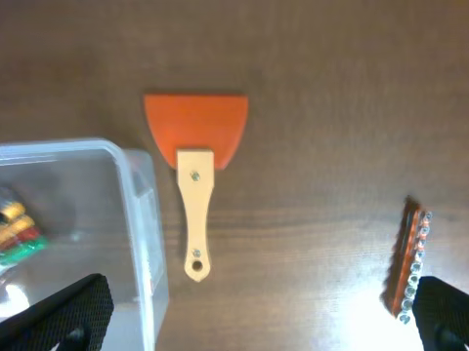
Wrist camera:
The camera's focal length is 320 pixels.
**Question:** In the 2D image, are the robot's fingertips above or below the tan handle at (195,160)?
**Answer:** Below

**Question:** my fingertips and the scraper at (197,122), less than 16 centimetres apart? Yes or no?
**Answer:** No

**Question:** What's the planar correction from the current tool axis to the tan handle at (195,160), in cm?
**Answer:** 6.4 centimetres to the left, 4.6 centimetres down

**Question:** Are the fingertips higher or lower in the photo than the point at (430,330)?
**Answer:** Higher

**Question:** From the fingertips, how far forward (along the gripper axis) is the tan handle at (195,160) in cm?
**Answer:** 21.8 centimetres

